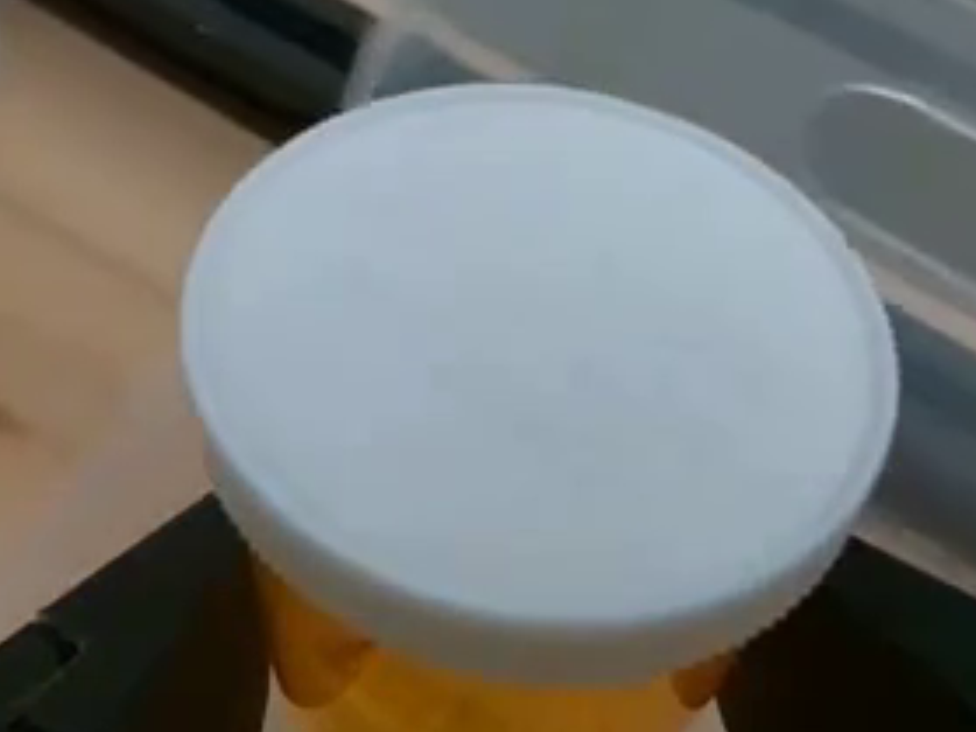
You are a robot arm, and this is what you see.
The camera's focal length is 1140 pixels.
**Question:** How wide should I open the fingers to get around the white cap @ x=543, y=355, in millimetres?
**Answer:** about 43 millimetres

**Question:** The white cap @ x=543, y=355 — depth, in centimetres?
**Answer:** about 7.0 centimetres

